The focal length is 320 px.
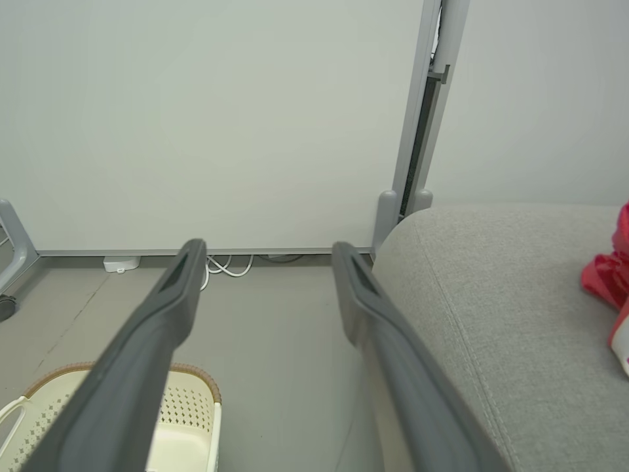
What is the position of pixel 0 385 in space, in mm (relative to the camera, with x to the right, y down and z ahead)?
(-632, 305, 549)

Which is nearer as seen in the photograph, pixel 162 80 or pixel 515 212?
pixel 515 212

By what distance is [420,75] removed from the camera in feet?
2.062

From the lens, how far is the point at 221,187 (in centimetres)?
72.1

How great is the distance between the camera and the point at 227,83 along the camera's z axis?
1.969 ft

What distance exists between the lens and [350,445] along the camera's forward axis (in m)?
0.534

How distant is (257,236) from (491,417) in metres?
0.639

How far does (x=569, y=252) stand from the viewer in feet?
1.220

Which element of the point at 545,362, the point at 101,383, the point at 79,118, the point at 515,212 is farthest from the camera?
the point at 79,118

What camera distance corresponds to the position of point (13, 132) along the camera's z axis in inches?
23.72

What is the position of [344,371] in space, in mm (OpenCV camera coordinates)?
(59, 269, 648)

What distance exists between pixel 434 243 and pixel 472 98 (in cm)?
39.8

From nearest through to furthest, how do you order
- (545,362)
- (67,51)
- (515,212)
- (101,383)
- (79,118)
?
1. (101,383)
2. (545,362)
3. (515,212)
4. (67,51)
5. (79,118)

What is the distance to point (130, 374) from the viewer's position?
0.059 metres

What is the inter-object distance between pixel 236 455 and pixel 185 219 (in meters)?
0.516

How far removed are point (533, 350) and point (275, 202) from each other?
578mm

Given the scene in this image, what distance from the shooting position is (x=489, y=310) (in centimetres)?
31.8

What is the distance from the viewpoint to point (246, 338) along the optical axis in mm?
692

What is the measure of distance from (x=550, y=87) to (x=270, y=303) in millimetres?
729

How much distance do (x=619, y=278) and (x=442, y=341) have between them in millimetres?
154

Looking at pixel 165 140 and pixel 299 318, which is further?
pixel 299 318

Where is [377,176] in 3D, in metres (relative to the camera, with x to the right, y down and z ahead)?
(0.138, -0.133, 0.740)
